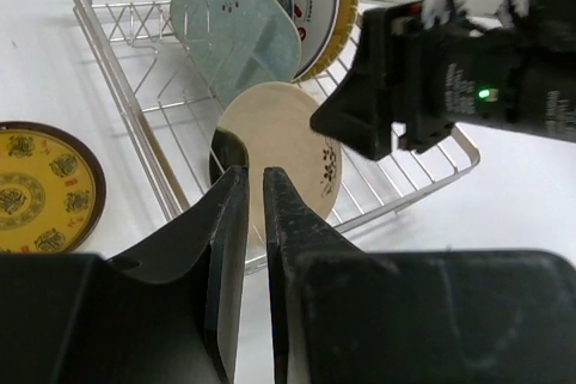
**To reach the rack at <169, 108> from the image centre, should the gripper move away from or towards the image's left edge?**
towards

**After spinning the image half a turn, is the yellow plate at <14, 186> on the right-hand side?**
yes

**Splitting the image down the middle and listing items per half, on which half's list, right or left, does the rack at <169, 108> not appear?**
right

